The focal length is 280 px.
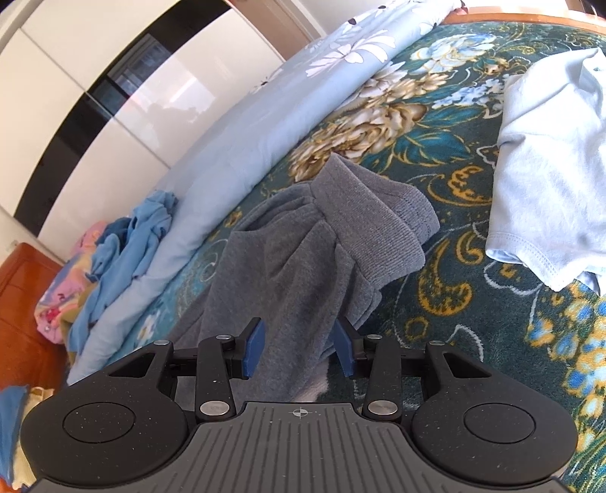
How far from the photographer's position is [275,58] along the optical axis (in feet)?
5.01

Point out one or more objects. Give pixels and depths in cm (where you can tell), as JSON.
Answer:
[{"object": "grey sweater", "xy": [303, 258]}, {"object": "bed", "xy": [474, 311], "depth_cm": 15.9}, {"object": "white shirt", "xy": [549, 171]}]

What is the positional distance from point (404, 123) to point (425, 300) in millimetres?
256

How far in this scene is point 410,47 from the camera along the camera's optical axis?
0.47m

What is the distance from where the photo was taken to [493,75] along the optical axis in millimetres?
258

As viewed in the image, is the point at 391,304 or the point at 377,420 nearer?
the point at 377,420

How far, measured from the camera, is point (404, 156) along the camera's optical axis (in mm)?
286

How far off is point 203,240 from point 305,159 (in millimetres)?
242

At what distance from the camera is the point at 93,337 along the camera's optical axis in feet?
1.79

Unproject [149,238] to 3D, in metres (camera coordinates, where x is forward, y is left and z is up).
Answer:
(0.541, 0.318, 0.046)

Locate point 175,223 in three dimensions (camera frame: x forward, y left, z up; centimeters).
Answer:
(56.2, 26.4, 7.7)

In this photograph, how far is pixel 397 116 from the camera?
13.64 inches

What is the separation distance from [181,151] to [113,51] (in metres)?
0.88

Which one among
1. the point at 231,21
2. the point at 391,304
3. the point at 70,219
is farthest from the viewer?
the point at 70,219

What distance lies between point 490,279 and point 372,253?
0.09 meters

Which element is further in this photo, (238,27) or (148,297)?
(238,27)

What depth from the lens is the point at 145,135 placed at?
1.48m

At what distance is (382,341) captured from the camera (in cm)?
9.3
